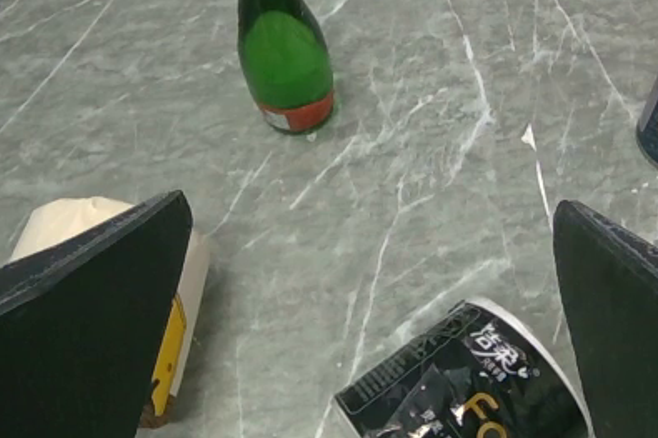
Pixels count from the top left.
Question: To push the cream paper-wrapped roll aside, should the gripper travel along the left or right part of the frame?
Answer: left

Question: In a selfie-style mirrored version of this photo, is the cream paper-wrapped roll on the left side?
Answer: no

